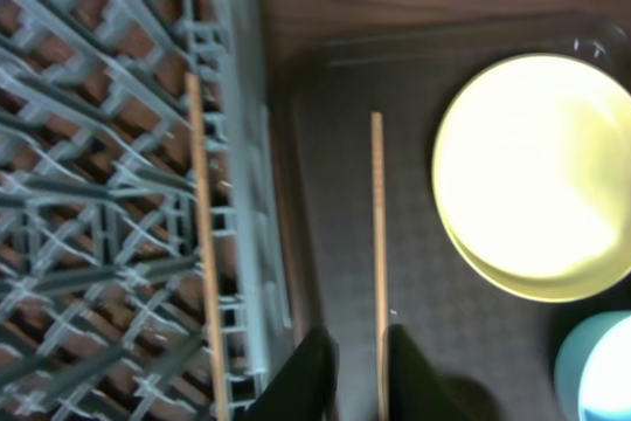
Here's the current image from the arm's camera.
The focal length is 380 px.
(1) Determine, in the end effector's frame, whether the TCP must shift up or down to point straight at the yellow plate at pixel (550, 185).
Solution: down
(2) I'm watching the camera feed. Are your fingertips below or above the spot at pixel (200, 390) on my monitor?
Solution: above
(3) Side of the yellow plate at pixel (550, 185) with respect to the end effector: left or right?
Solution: right
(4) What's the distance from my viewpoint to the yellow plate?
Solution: 299 mm
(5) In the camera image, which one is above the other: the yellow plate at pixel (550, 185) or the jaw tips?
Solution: the yellow plate at pixel (550, 185)
